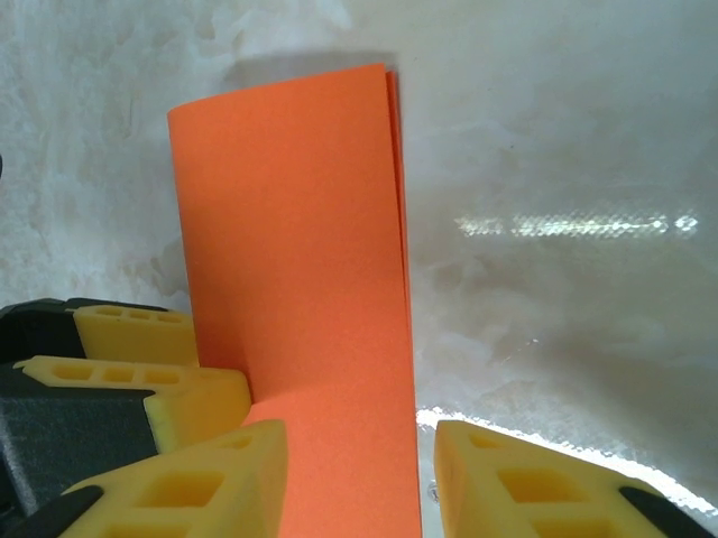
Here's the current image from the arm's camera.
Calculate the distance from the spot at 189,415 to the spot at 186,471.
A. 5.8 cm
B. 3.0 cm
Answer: A
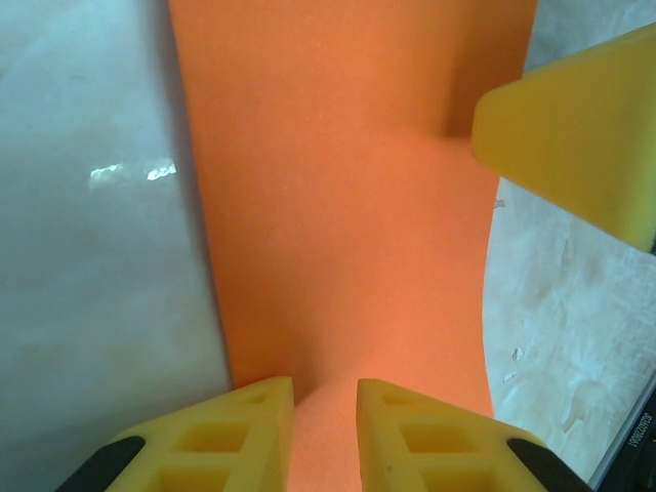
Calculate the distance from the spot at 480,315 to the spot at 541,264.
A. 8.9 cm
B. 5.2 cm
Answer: B
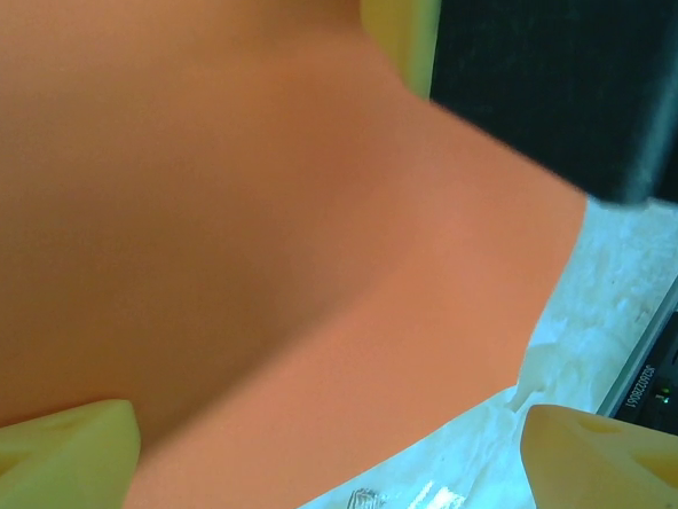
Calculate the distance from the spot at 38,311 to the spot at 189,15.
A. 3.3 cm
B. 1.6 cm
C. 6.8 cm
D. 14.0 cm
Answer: C
